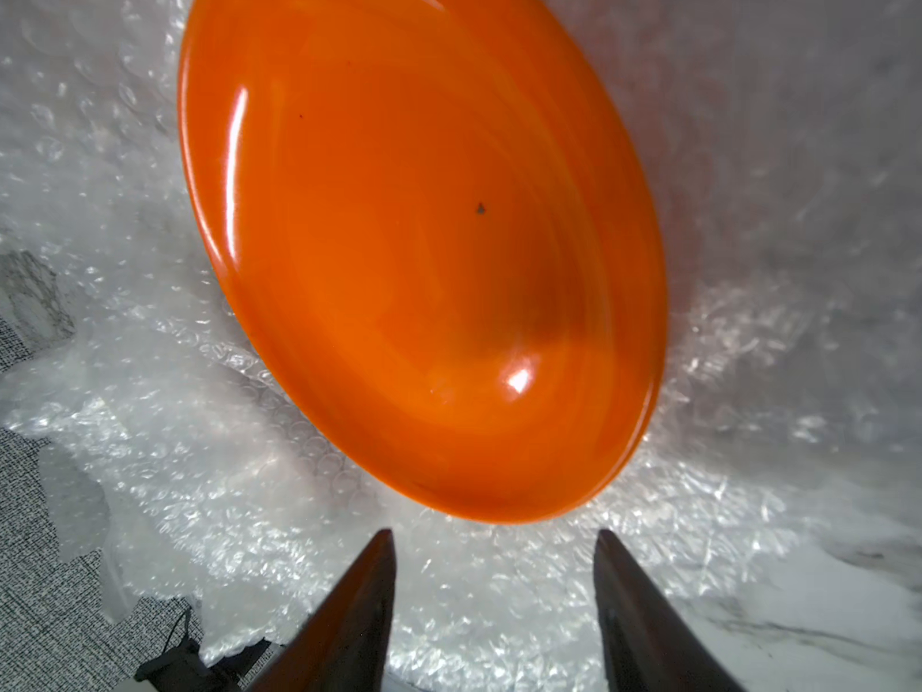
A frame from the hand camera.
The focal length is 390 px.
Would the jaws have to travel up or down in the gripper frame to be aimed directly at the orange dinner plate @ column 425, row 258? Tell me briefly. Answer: It's up in the gripper's frame.
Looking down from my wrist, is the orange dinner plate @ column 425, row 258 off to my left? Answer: Yes.
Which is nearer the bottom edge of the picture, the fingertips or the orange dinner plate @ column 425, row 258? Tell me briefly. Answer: The fingertips are nearer the bottom of the picture than the orange dinner plate @ column 425, row 258.
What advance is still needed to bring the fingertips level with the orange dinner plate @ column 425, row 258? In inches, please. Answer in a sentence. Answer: Measured along the approach axis, the fingertips are short of the orange dinner plate @ column 425, row 258 by 1.5 inches.
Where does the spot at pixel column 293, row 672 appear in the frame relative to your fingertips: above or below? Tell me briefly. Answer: The spot at pixel column 293, row 672 appears below the fingertips in the frame.
